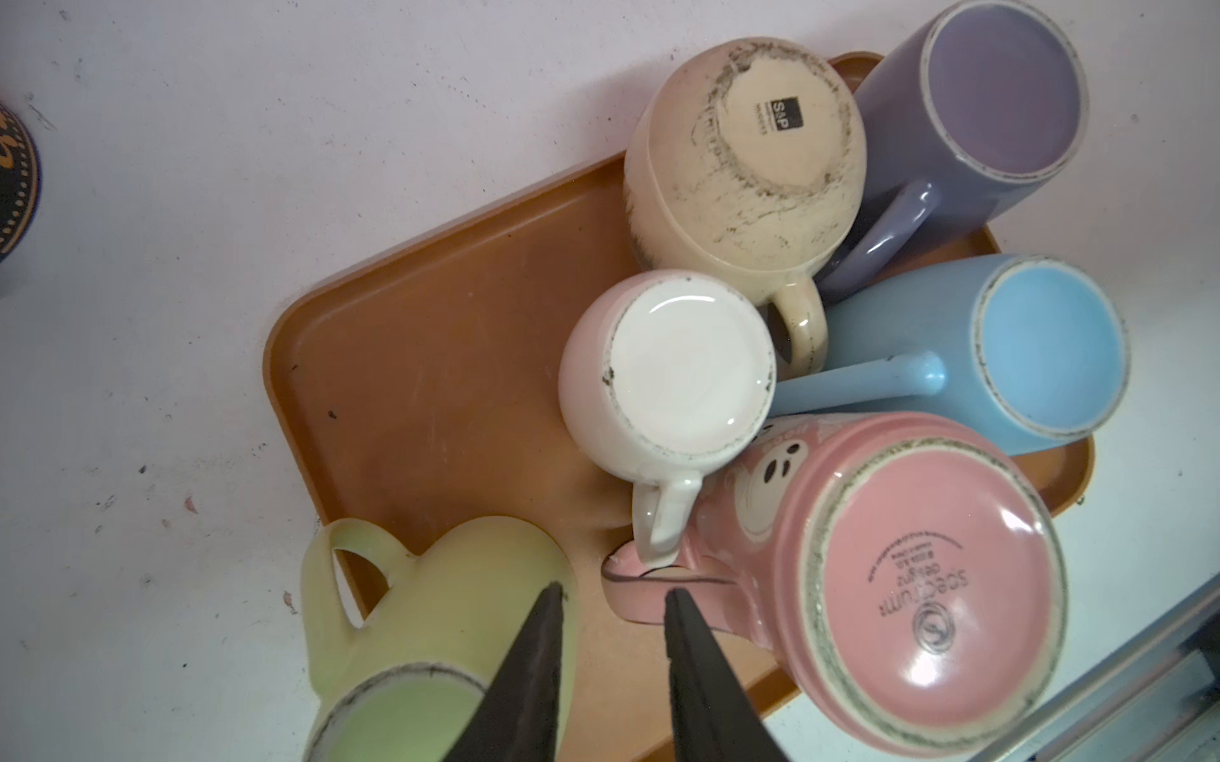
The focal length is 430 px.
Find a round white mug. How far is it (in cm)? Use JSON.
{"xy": [679, 376], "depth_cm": 12.8}
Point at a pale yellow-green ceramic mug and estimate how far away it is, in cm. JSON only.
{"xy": [448, 594], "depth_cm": 13.7}
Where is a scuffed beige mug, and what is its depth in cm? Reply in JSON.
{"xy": [745, 151], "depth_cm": 15.1}
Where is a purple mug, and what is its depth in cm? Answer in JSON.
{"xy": [991, 98], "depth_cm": 16.6}
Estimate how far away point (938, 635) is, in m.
0.12
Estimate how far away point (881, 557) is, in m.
0.12
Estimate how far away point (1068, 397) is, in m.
0.14
